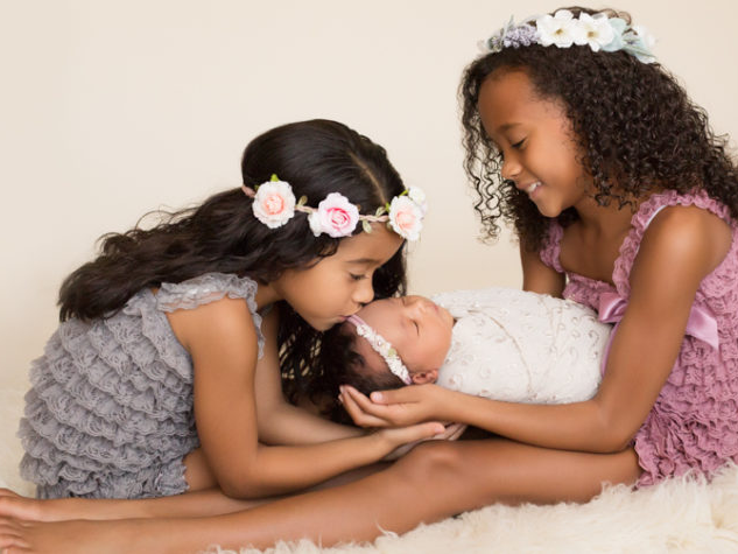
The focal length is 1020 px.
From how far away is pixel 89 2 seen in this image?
3.62 meters

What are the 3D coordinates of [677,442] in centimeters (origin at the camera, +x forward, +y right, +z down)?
(217, 66, 35)

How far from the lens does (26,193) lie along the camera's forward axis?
3.66 meters

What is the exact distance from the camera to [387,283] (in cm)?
240

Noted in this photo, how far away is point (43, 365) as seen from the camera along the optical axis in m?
2.14

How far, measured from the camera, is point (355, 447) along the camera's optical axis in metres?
2.13

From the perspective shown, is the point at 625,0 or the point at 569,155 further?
the point at 625,0

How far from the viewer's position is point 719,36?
4.10 m

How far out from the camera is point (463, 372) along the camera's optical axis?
85.8 inches

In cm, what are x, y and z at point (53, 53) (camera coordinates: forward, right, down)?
(366, -112, -79)

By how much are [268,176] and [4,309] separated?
5.78ft

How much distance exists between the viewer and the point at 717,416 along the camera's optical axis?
7.04 feet

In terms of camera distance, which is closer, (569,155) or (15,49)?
(569,155)

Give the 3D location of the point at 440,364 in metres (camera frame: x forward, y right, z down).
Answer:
(2.20, 0.15, 0.19)

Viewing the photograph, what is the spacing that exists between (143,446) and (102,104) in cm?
193

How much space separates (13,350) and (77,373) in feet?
4.57

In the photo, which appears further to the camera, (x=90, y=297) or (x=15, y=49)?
(x=15, y=49)

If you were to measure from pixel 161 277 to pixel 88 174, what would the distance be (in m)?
1.82

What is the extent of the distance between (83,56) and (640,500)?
2.58 m

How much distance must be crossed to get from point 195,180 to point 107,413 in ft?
5.91

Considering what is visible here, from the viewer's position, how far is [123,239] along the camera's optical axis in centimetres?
217
